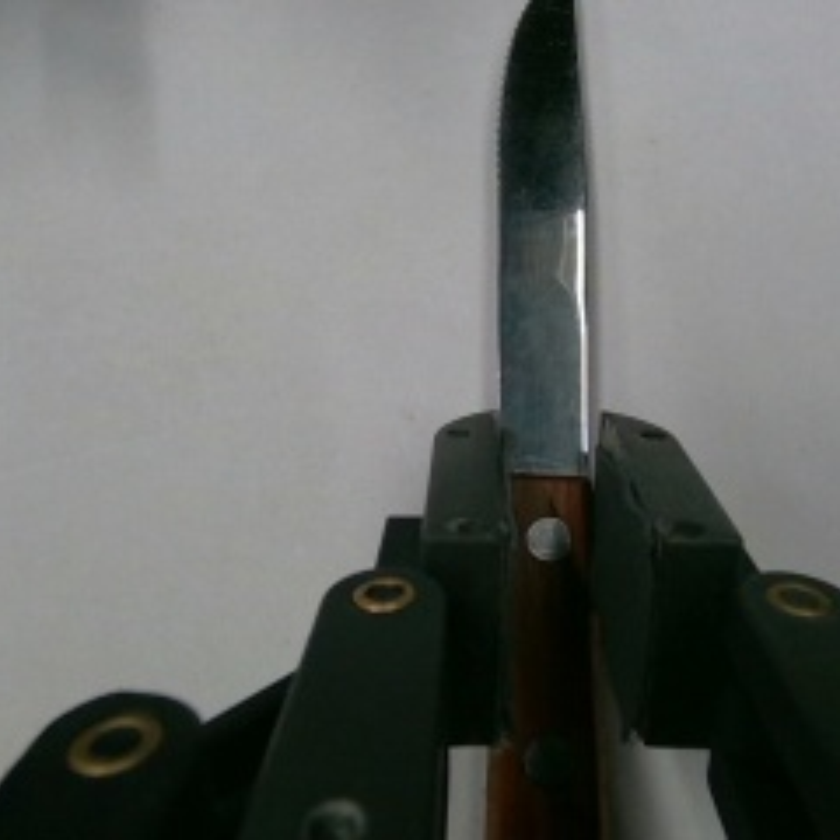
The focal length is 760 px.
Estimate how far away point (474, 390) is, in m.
0.105
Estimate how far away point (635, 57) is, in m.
0.144
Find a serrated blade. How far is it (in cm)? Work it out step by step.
Pixel: (540, 124)
Endpoints: (501, 238), (585, 237)
Size in the image = √((585 - 501)² + (238 - 237)²) = 84 px
Actual size ≈ 1.2 cm
Depth = focal length · actual size / size in the image = 760 · 1.2 / 84 = 10.9 cm
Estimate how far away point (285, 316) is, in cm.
12.2
